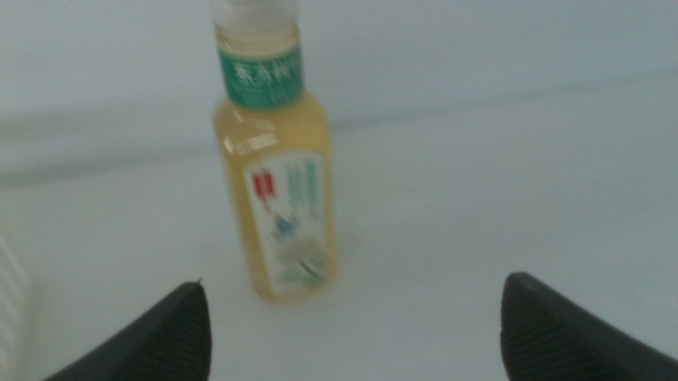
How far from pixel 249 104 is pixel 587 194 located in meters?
0.312

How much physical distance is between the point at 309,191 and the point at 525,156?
263 millimetres

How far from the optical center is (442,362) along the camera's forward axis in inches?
11.90

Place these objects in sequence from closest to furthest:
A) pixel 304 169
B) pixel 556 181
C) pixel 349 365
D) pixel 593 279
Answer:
pixel 304 169 < pixel 349 365 < pixel 593 279 < pixel 556 181

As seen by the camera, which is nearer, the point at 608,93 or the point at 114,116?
the point at 114,116

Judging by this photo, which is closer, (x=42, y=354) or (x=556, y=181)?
(x=42, y=354)

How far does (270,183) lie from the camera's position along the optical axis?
0.254 meters

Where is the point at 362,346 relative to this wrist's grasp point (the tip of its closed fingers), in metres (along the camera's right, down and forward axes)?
(0.008, 0.071, 0.192)

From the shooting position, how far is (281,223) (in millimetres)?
277

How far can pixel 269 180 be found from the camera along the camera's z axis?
25.2cm

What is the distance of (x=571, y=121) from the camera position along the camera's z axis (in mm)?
487

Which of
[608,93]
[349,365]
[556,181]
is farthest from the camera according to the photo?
[608,93]

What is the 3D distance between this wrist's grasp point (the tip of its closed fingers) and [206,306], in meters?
0.037

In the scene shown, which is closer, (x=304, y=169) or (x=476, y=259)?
(x=304, y=169)

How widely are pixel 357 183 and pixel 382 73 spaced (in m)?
0.109

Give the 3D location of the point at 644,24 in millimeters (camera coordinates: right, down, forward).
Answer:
(313, -176, 501)

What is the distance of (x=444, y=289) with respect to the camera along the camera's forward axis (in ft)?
1.124

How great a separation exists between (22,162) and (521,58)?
0.473 metres

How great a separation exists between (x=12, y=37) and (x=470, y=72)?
1.269 feet

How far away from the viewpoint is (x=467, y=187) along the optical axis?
0.419m

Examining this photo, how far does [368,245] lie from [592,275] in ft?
0.539

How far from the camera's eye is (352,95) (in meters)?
0.456

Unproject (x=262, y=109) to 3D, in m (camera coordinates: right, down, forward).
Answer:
(-0.041, -0.041, 0.236)

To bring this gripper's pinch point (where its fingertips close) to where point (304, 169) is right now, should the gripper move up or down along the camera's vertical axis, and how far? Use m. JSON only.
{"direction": "up", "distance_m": 0.041}

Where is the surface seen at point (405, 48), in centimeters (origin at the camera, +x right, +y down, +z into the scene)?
(5.5, -13.2, 43.7)

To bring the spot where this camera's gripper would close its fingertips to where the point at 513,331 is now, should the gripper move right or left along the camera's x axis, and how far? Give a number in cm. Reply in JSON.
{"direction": "right", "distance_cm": 3.5}

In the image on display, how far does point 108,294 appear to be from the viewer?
343mm
